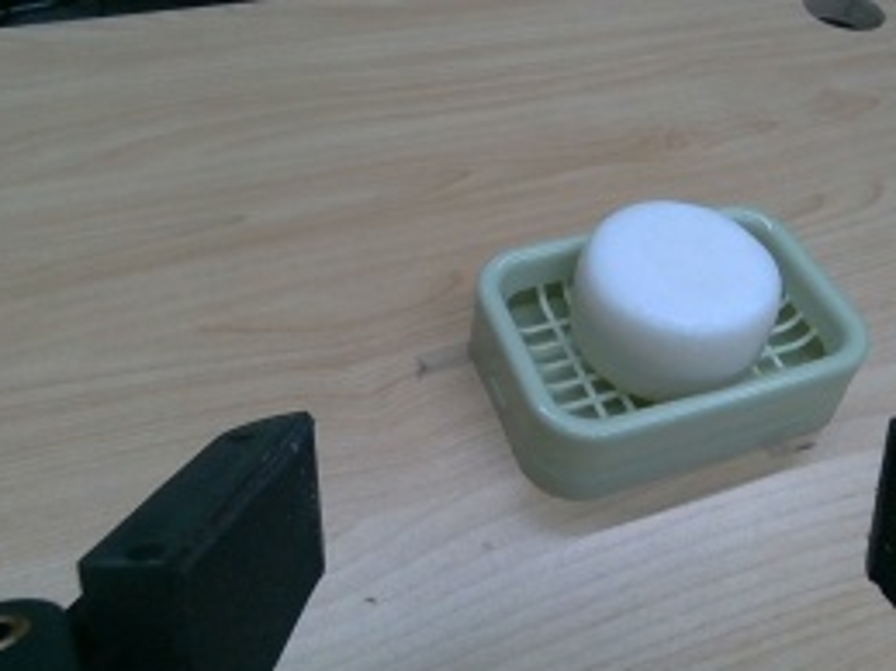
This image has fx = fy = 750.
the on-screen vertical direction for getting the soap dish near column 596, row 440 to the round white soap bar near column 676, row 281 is up
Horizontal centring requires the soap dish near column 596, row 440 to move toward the left.
